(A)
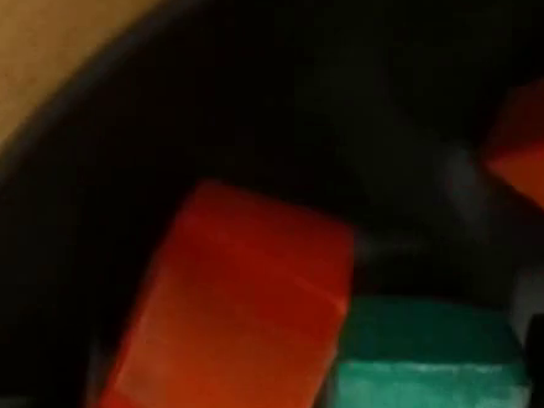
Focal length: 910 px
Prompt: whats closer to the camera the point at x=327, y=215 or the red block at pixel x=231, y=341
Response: the red block at pixel x=231, y=341

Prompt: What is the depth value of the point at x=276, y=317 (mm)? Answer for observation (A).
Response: 144 millimetres

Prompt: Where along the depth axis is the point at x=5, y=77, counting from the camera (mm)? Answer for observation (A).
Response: 155 millimetres

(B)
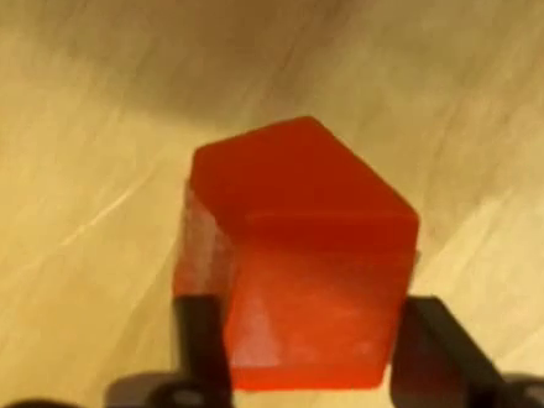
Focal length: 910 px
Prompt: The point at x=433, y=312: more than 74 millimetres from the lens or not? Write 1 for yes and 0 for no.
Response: 1

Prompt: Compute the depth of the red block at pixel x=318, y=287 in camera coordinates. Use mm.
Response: 159 millimetres

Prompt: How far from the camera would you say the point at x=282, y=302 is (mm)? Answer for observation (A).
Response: 144 millimetres

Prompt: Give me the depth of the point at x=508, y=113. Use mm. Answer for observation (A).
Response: 158 millimetres

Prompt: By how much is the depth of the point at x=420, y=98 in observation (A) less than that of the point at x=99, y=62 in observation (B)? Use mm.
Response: 72 millimetres

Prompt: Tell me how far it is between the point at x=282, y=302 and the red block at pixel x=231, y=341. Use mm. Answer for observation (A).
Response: 10 millimetres

